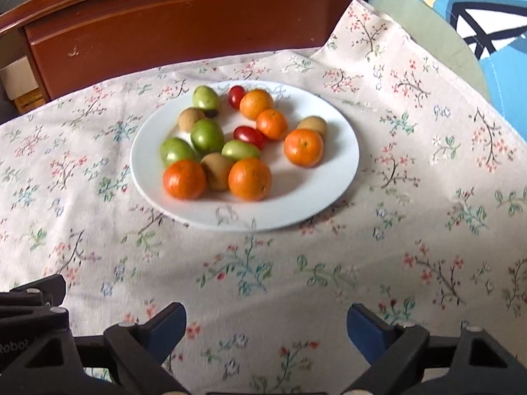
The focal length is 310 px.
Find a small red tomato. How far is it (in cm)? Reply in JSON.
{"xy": [245, 134], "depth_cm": 25.7}
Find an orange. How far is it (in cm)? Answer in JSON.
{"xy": [250, 177], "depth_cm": 21.5}
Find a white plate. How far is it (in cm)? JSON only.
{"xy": [301, 192], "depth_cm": 23.8}
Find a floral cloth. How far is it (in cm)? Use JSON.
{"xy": [452, 228], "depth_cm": 22.9}
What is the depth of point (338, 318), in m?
0.189
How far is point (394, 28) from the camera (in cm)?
28.2
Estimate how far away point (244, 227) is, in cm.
21.1
